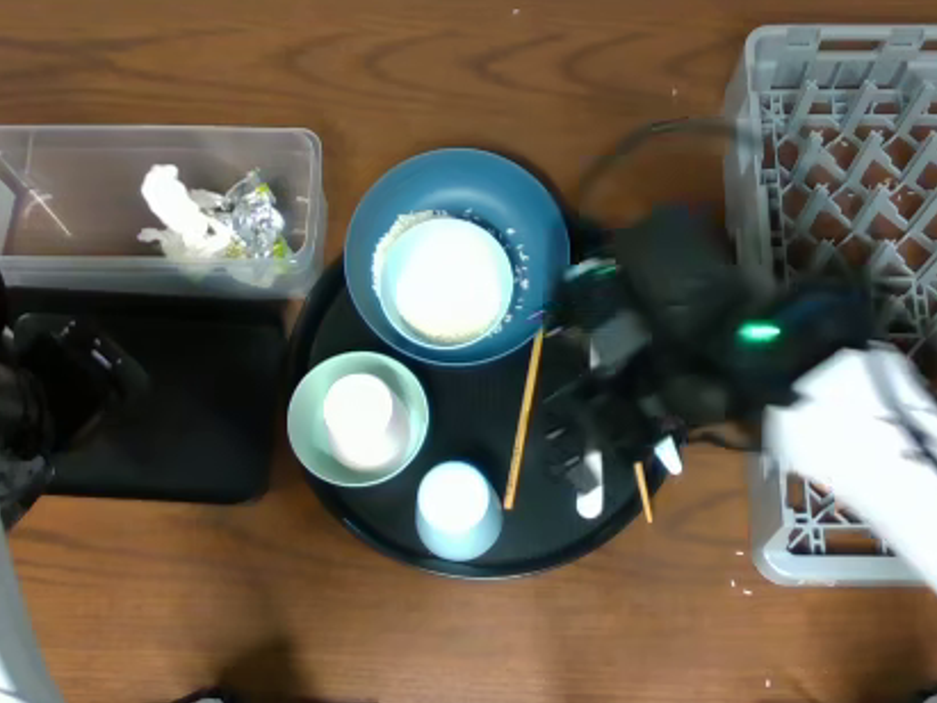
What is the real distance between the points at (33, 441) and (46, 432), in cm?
1.2
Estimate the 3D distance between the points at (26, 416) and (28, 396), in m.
0.012
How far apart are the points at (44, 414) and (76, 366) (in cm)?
4.6
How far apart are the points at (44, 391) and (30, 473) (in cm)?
5.9
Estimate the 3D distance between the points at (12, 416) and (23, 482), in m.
0.081
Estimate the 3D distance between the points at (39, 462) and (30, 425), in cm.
5.1
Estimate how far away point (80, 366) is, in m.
0.666
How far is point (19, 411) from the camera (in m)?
0.598
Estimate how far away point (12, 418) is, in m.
0.592
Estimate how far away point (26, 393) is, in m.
0.609
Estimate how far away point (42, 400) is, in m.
0.628
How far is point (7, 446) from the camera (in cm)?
61.3
